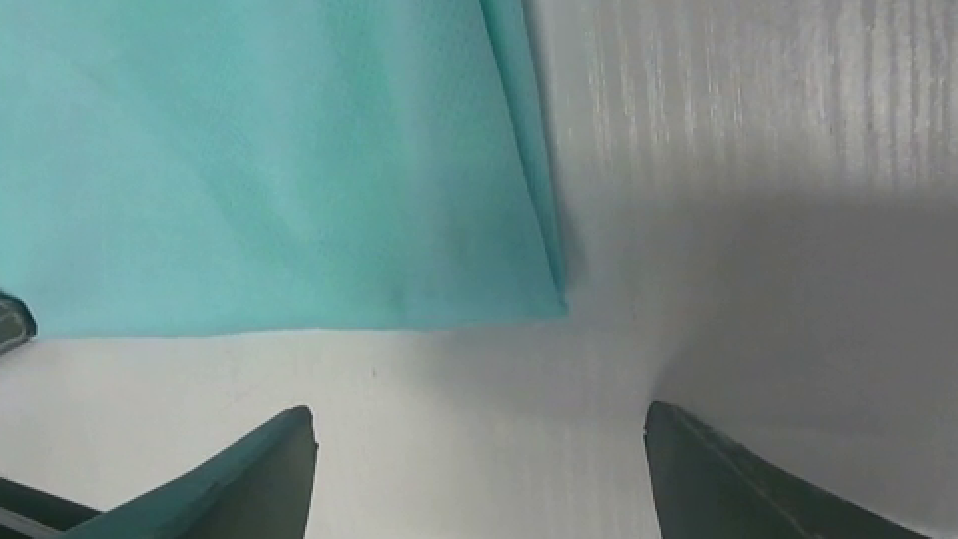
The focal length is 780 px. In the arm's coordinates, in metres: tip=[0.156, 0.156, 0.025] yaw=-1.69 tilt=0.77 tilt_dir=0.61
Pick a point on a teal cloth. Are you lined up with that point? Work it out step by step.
Teal cloth: at (212, 84)
Where the gripper would land, going straight down: (524, 392)
Offset right in the image: about -0.087 m
Offset up in the image: about 0.060 m
Image right, in the arm's axes = (cos(yaw), sin(yaw)) = (cos(-1.69), sin(-1.69)) = (-0.119, -0.993)
Image up, in the arm's axes = (-sin(yaw), cos(yaw)) = (0.993, -0.119)
Move = offset right * image right + offset up * image up = -0.087 * (-0.119, -0.993) + 0.060 * (0.993, -0.119) = (0.070, 0.079) m
Target = tip + move = (0.156, 0.156) + (0.070, 0.079) = (0.226, 0.235) m
Length of the move = sqrt(0.070^2 + 0.079^2) = 0.106 m
Lined up (within 0.02 m)? 0.106 >= 0.02, so no
